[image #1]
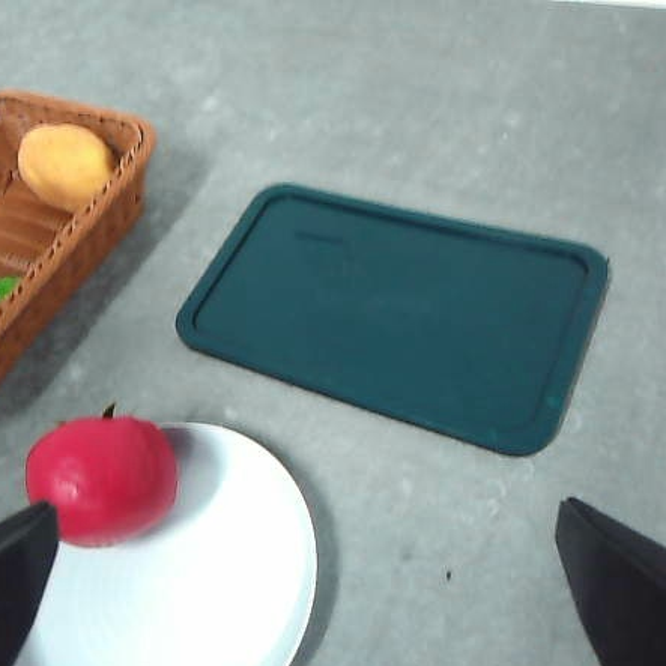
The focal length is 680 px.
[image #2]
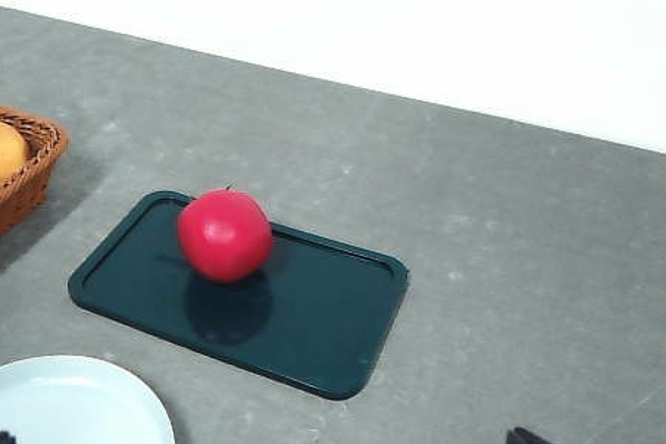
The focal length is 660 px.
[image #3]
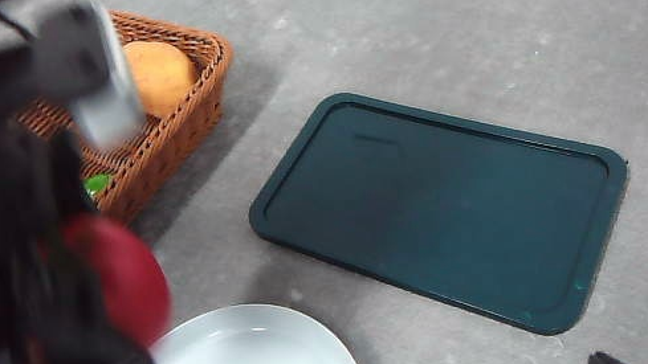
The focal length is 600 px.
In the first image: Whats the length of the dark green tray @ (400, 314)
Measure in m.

0.27 meters.

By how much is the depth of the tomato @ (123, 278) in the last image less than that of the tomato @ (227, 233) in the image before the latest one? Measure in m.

0.26 meters.

